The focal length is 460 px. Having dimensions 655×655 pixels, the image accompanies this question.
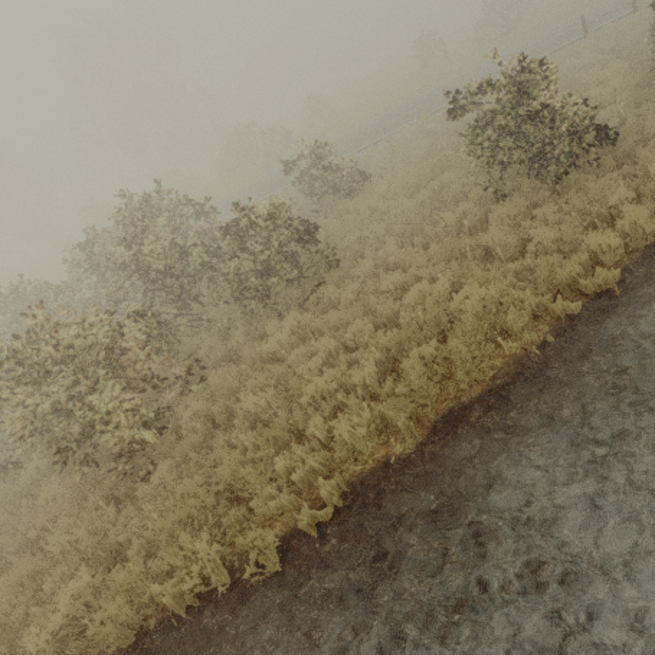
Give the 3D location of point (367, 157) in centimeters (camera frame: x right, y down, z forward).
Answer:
(178, -736, 1909)

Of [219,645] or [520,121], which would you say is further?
[520,121]

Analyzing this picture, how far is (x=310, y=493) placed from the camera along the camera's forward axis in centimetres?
625

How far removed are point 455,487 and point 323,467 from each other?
6.22 feet

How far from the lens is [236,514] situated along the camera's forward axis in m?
6.27

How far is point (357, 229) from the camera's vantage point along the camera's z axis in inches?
489

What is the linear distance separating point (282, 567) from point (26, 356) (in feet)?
17.8

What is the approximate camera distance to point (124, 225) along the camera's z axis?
12716 mm

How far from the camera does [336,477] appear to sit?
584cm

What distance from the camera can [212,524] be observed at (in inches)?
240

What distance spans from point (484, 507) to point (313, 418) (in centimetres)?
289

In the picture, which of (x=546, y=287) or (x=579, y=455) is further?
(x=546, y=287)

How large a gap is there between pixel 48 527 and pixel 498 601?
22.8 ft

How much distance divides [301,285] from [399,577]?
25.2 ft

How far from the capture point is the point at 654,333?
17.7ft

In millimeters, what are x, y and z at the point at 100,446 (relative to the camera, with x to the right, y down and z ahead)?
(-4207, 2173, 9391)

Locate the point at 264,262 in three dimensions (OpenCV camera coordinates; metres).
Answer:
(-1.41, -1.54, 10.70)

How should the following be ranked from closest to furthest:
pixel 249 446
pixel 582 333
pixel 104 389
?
1. pixel 582 333
2. pixel 249 446
3. pixel 104 389

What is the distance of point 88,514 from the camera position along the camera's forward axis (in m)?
8.18

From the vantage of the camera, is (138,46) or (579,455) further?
(138,46)

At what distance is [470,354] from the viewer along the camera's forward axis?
235 inches

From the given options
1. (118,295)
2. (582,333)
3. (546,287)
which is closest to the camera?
(582,333)

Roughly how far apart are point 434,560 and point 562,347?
10.3 feet
